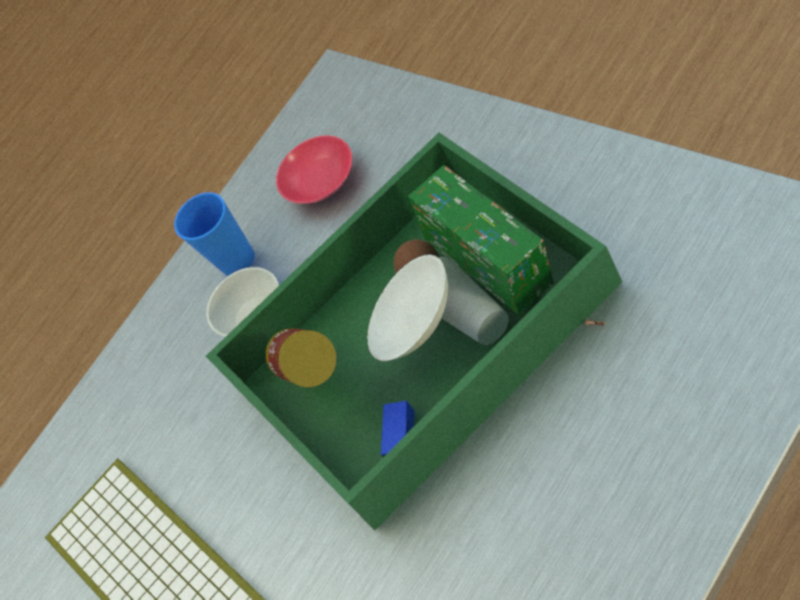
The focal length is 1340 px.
the bottle at column 301, row 357 distance to camera - 4.8 ft
distant one of the bowl at column 408, row 309, the spot at column 212, row 42 - The spot at column 212, row 42
the cup at column 471, row 307 distance from lens - 5.0 ft
measured distance the bottle at column 301, row 357 to the bowl at column 408, row 309 - 0.6 ft
sensor-to-spot at column 128, row 473 distance - 5.4 ft
camera-nearest of the spot at column 639, row 509 and the spot at column 433, row 143 - The spot at column 639, row 509
distance from the spot at column 378, row 501 to the cup at column 471, row 307 - 0.8 ft
the spot at column 506, row 242 range from camera - 4.8 ft
